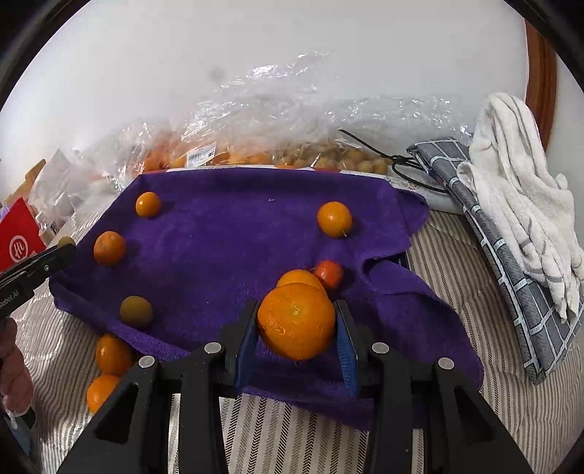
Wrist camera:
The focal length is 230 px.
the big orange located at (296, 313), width About 3.6 centimeters
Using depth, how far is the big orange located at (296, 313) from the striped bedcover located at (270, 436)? About 8.5 centimeters
